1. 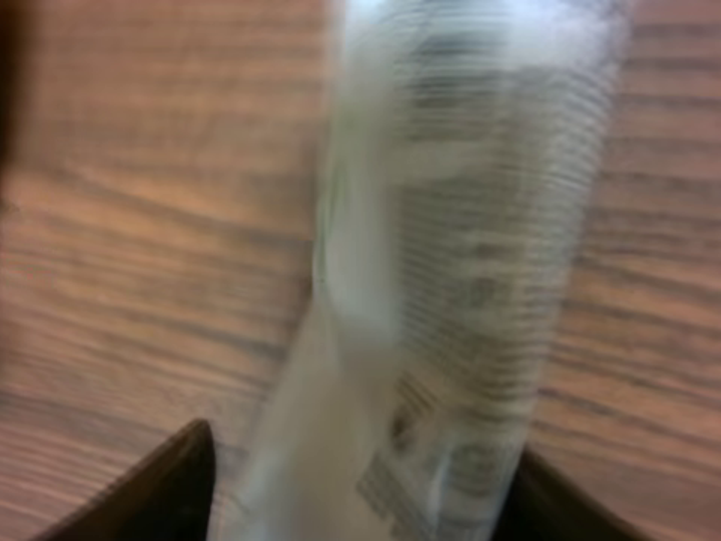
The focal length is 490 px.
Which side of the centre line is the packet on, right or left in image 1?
right

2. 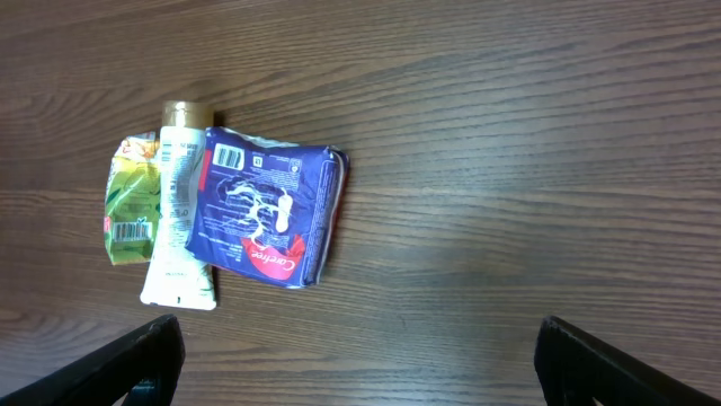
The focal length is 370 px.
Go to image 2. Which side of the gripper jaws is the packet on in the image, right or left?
left

